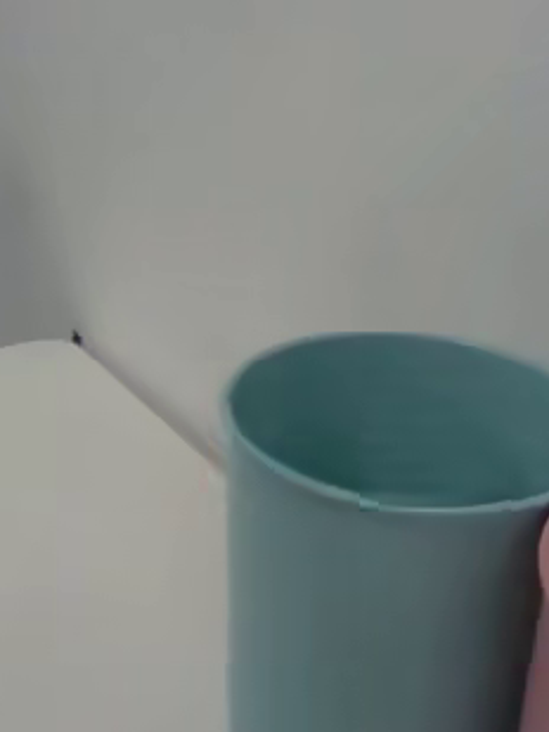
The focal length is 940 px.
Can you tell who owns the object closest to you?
No, I can't tell who owns it from what I see.

What's the distance from my viewpoint to the point at (410, 313)?
The point at (410, 313) sits 21.4 in from the camera.

Would you say the point at (268, 188) sits under 50 in away from the camera?
Yes.

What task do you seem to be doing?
I seem to be handling or moving a teal cup-like container, though I can't tell where it's going.

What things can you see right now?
A teal cylindrical container, a pale surface, a grey-white wall and something pinkish at the right edge.

What's the camera depth reading for the light blue bin at (379, 643)?
From where the picture was taken, the light blue bin at (379, 643) is about 13.9 in away.

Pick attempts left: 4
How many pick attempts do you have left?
4 attempts

